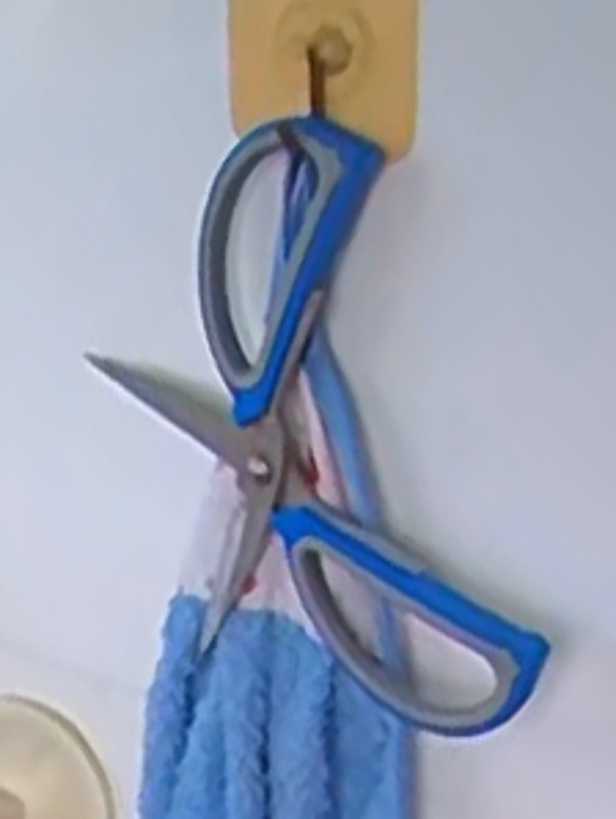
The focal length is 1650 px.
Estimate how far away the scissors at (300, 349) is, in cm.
45.3
